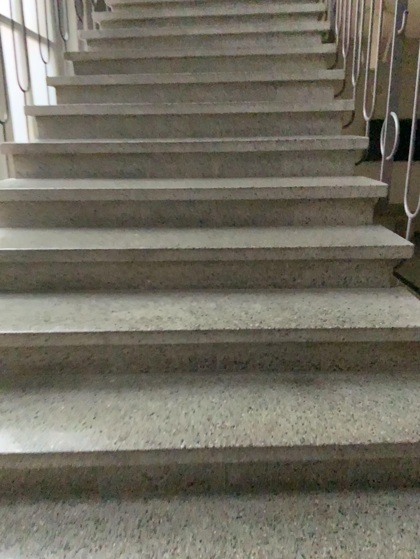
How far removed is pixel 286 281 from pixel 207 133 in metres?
1.02

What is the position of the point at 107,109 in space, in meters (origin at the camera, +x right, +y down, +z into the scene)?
(-0.51, -0.82, 2.33)

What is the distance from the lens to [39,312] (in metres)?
1.42

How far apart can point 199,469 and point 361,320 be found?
0.61m

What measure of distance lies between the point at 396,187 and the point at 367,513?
3.98 feet

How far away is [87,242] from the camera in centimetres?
162

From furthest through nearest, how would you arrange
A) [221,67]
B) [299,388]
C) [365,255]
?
[221,67] → [365,255] → [299,388]

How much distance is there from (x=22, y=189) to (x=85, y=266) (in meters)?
0.54

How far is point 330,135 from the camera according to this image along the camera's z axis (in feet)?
6.82

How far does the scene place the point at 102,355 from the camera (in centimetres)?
138

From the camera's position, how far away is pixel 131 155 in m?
2.12

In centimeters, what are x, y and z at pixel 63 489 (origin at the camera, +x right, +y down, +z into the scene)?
(-36, 53, 114)

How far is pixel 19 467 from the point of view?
111 centimetres

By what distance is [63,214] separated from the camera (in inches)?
73.5

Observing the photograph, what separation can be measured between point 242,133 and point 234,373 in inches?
52.6

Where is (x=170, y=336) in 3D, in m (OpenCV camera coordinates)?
(-0.11, 0.18, 1.34)

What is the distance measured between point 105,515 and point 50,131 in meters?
1.95

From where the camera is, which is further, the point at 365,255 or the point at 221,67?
the point at 221,67

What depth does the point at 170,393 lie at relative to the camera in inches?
50.6

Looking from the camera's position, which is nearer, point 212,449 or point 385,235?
point 212,449

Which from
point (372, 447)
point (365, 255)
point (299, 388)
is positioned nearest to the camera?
point (372, 447)

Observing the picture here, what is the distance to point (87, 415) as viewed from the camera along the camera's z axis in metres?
1.19
